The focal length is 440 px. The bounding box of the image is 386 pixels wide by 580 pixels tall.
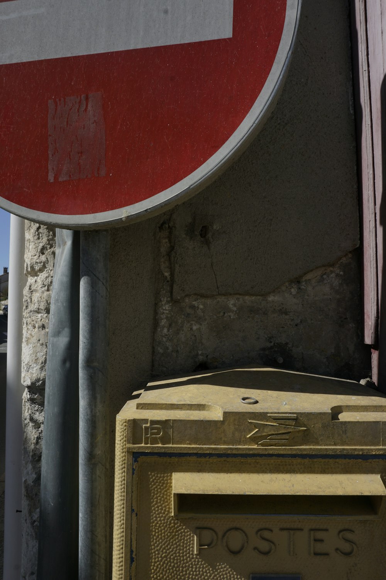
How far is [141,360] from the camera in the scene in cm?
125

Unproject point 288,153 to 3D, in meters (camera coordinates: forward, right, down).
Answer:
(1.27, 0.27, -0.39)

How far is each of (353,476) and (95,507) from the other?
564 mm

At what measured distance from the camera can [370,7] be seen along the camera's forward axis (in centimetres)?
120

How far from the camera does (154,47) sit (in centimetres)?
94

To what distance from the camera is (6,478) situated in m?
1.39

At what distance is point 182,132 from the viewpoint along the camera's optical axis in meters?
0.93

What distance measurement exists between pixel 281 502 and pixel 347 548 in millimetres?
148

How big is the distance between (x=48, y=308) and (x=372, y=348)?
0.95 m

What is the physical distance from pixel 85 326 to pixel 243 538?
55 centimetres

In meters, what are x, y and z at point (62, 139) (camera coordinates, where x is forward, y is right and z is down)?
(0.96, -0.28, -0.32)

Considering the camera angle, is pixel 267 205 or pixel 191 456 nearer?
pixel 191 456

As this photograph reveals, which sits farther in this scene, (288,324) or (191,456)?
(288,324)

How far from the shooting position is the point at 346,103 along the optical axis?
1289mm

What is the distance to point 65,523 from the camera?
1110mm

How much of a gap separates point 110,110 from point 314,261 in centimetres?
67

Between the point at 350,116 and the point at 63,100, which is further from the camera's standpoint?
the point at 350,116

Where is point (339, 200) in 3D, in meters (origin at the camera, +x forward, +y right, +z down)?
(1.26, 0.42, -0.25)

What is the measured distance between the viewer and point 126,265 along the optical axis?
4.13ft

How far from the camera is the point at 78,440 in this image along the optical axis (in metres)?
1.15

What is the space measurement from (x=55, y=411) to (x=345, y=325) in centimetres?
82
